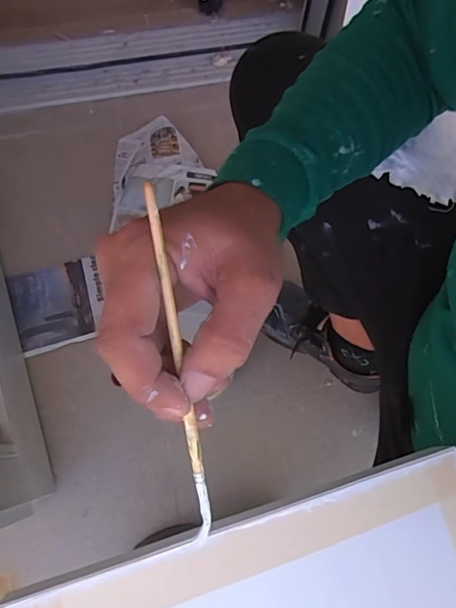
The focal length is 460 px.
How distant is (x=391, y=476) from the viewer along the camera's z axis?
0.267 meters

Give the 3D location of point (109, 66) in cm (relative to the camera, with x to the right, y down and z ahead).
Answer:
(-24.9, -49.8, 96.1)

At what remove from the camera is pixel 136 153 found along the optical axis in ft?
2.979

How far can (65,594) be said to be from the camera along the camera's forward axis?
0.208 metres

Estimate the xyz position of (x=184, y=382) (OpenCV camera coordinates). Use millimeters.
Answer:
(-19, 35, 203)

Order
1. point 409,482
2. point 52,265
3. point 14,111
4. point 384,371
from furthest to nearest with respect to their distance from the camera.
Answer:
1. point 14,111
2. point 52,265
3. point 384,371
4. point 409,482

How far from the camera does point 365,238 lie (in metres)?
0.455

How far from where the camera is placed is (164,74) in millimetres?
971

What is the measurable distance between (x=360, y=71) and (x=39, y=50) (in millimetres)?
864

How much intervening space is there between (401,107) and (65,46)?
0.875m

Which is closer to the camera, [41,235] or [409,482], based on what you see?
[409,482]

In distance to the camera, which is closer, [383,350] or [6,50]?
[383,350]

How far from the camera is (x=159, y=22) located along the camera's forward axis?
97.1 cm

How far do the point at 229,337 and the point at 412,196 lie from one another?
314 millimetres

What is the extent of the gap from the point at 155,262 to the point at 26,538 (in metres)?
0.726

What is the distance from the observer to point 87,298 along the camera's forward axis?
84.0 cm

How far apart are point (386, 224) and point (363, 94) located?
0.161m

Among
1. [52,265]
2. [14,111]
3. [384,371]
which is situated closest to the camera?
[384,371]

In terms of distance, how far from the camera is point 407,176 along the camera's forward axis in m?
0.415

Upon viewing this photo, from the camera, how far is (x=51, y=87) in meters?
0.955

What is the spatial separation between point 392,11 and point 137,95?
2.468 feet

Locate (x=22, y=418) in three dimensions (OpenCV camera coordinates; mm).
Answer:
(-349, 194, 775)

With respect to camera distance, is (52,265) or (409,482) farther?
(52,265)
